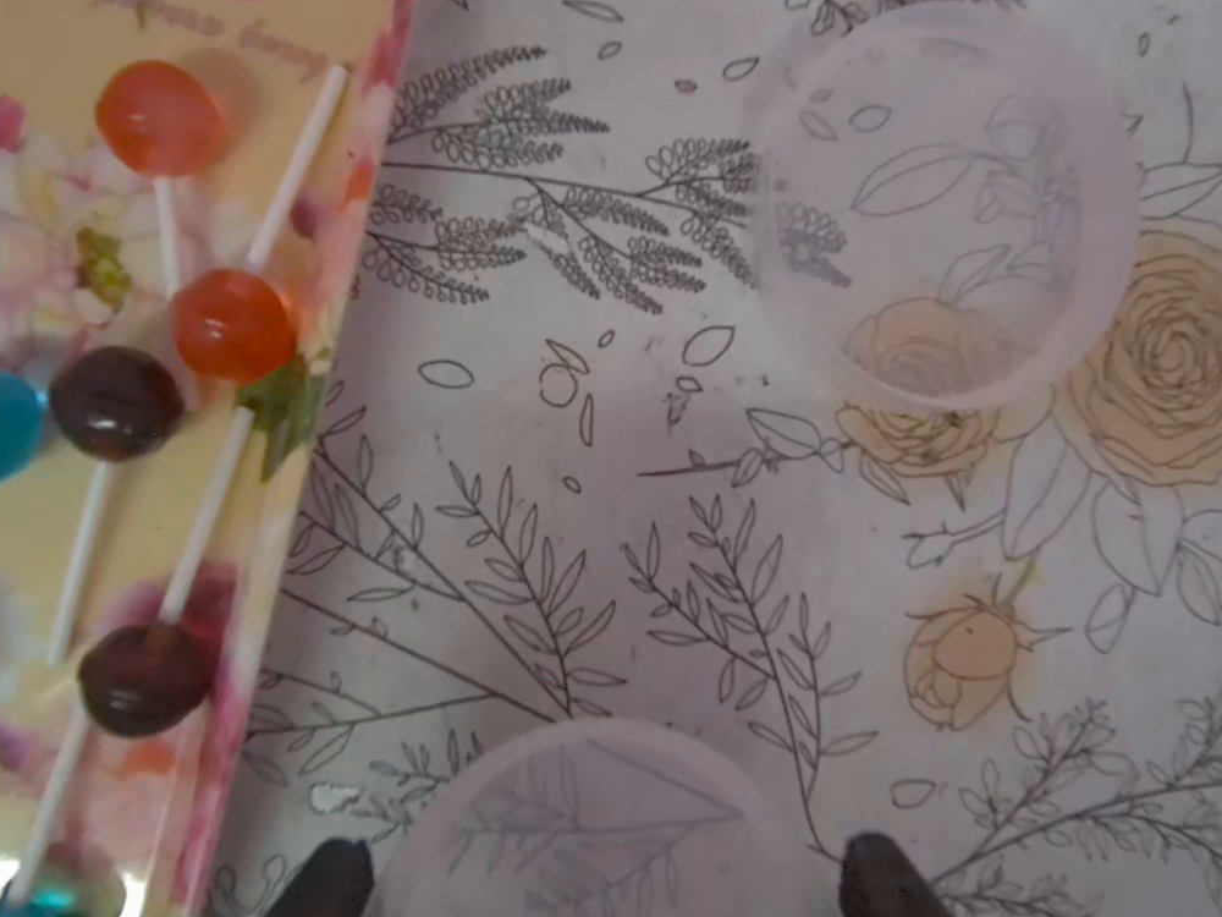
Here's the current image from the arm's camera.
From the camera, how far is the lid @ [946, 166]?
13.0 cm.
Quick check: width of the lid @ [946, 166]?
6.2 cm.
